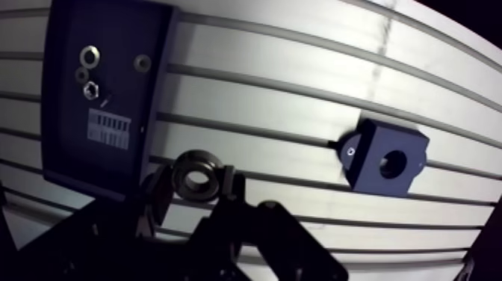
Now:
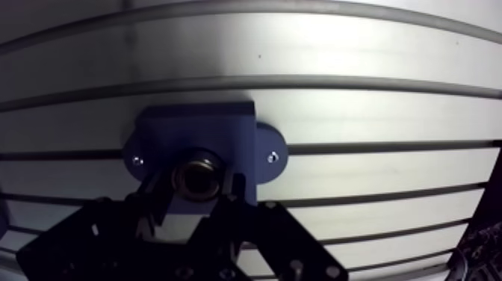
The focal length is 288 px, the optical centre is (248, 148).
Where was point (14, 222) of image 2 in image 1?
hidden
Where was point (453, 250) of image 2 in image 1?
[468, 249]
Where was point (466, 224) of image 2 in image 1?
[479, 230]
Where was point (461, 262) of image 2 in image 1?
[470, 261]
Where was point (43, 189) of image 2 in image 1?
[234, 161]
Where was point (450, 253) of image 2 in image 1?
[465, 251]
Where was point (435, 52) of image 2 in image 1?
[492, 122]
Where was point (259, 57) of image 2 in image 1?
[429, 108]
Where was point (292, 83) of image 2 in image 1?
[434, 125]
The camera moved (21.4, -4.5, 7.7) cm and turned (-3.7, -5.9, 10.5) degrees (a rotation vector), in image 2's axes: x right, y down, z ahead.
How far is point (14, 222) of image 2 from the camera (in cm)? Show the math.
In image 1: hidden, so can't triangulate
Depth ≈ 24.7 cm
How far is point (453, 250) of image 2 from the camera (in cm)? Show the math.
In image 1: (468, 249)
Lens distortion: too large to triangulate
Depth ≈ 27.8 cm
